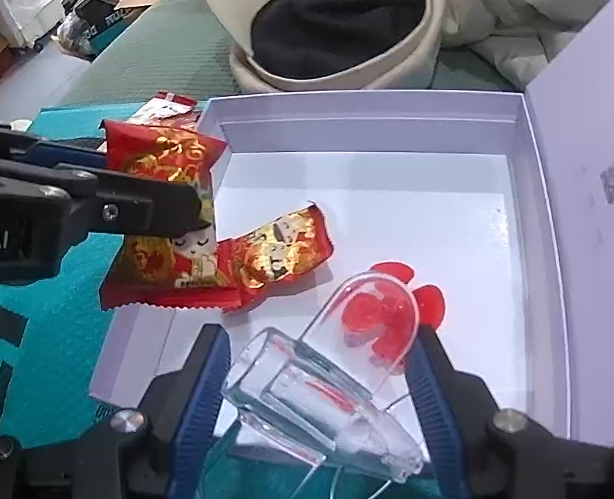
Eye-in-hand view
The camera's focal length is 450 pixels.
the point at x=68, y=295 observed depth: 311 mm
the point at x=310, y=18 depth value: 310 mm
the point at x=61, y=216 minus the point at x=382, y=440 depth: -44 mm
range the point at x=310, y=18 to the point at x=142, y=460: 322 mm
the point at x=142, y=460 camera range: 73 mm
